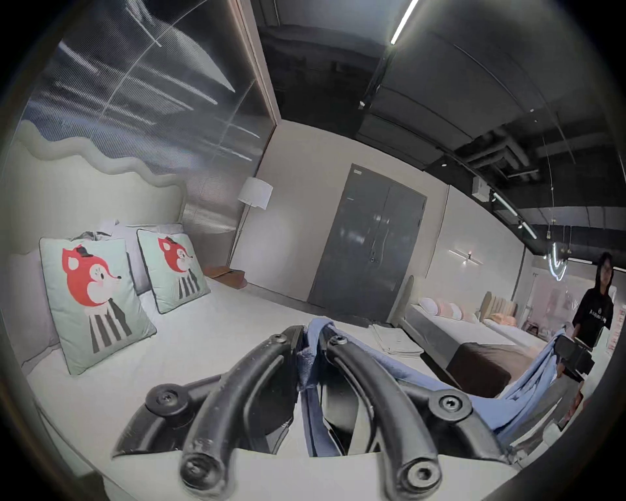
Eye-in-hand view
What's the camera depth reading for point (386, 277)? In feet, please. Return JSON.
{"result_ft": 9.4}
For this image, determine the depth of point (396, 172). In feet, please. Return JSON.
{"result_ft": 9.0}
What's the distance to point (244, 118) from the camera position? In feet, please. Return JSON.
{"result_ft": 5.5}
